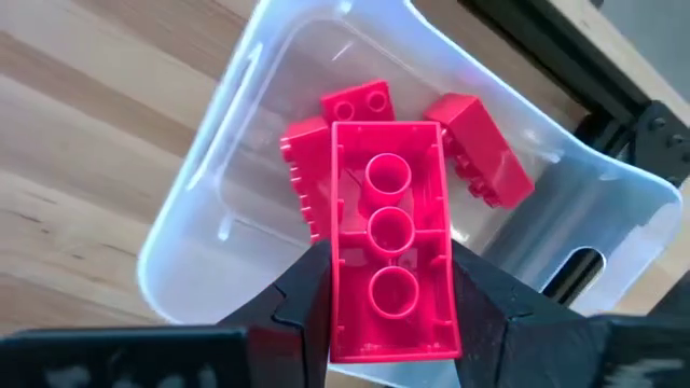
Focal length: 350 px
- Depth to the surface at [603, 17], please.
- approximately 20.1 cm
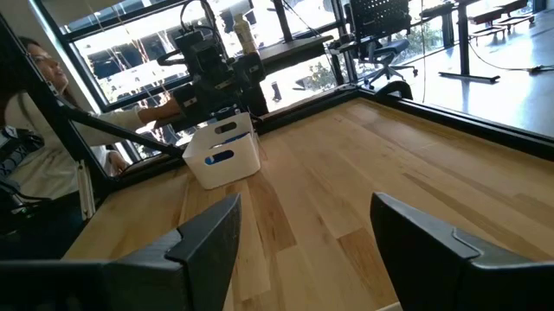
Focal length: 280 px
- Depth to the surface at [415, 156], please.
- approximately 44.0 cm
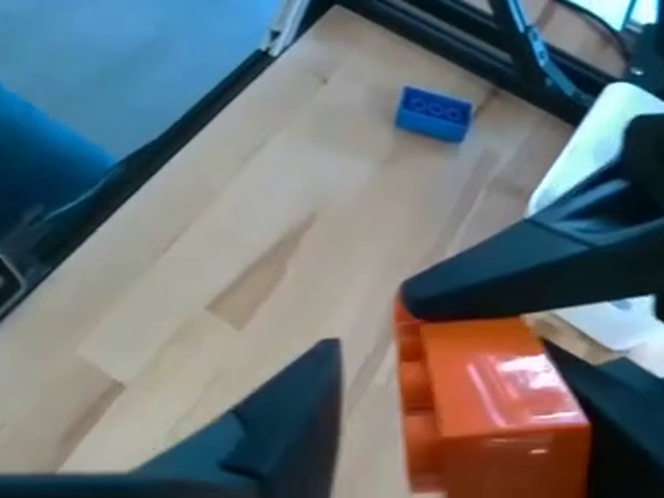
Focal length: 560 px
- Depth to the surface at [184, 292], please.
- approximately 40.4 cm
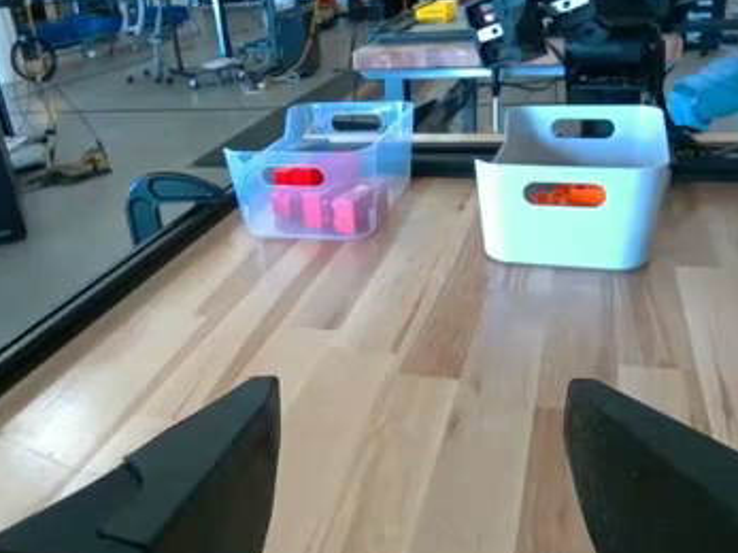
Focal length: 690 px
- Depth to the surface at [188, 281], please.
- approximately 54.8 cm
